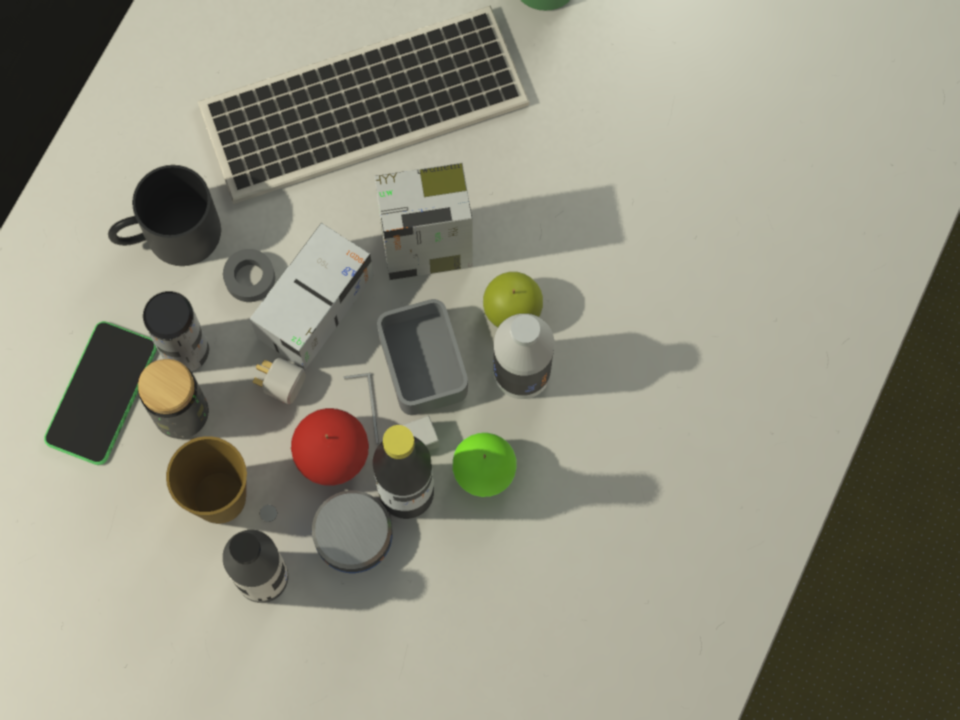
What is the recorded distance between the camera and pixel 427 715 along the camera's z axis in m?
2.03

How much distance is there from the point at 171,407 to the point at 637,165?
1.982 ft

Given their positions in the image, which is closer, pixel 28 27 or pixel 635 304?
pixel 635 304

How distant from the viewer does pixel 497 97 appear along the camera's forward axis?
221.1 cm

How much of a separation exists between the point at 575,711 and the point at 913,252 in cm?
64.3

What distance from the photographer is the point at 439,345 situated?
214.1 centimetres

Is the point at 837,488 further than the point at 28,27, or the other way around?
the point at 28,27

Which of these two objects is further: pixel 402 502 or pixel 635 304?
pixel 635 304

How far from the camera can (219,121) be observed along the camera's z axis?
220.2 centimetres

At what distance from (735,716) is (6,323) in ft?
2.97

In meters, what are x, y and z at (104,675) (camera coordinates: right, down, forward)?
(-0.397, 0.333, 2.040)

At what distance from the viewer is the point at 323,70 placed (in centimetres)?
222.0

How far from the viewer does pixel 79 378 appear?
2.12 metres

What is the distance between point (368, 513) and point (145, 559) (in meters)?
0.25

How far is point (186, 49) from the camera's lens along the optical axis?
2246 mm

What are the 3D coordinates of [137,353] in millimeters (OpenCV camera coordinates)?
(-378, -7, 2132)

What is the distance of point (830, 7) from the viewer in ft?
7.42
